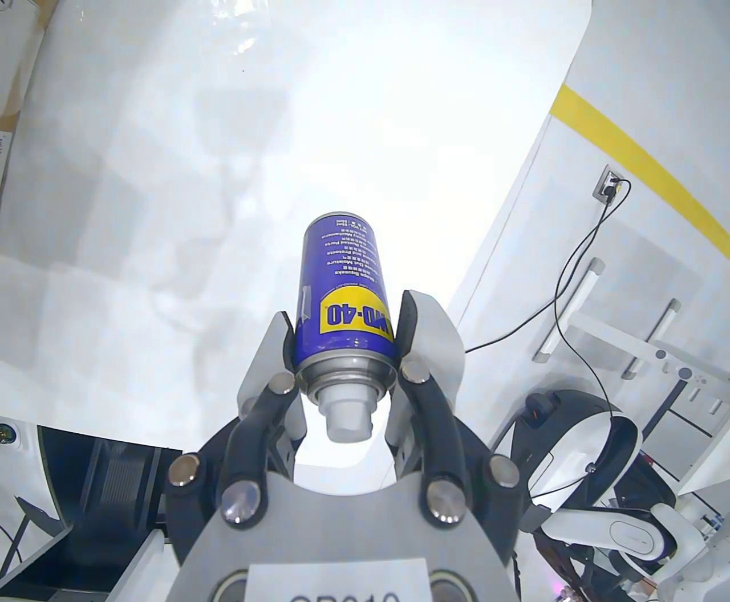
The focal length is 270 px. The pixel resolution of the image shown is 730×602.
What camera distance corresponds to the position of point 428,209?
0.26 metres

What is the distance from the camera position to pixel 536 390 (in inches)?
49.92

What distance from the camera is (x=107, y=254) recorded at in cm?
22.5

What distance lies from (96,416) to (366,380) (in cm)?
34.1

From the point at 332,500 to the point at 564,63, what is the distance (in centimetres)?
38.2

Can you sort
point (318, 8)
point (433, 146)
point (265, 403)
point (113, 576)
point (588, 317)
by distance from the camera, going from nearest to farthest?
1. point (265, 403)
2. point (318, 8)
3. point (433, 146)
4. point (113, 576)
5. point (588, 317)

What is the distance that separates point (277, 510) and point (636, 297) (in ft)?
6.08

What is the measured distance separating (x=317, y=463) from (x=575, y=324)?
4.174 feet

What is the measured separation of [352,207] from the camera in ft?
0.82

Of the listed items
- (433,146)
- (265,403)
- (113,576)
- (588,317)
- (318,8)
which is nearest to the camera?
(265,403)

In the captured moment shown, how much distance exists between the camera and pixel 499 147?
0.25 m

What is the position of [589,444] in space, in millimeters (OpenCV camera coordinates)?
(942, 557, 1034)

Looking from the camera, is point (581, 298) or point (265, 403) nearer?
point (265, 403)

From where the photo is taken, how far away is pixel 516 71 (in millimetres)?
226

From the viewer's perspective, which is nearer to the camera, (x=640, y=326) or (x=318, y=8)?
(x=318, y=8)

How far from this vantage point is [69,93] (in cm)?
17.5

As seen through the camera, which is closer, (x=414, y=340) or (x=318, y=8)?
(x=414, y=340)

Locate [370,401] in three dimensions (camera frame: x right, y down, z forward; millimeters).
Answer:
(6, 34, 96)

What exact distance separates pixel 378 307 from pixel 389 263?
0.17 metres

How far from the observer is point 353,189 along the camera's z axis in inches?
9.55

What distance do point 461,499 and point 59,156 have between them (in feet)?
1.05

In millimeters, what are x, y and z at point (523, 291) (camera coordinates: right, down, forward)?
(678, -46, 1076)

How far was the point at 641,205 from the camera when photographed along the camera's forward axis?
104.8 cm
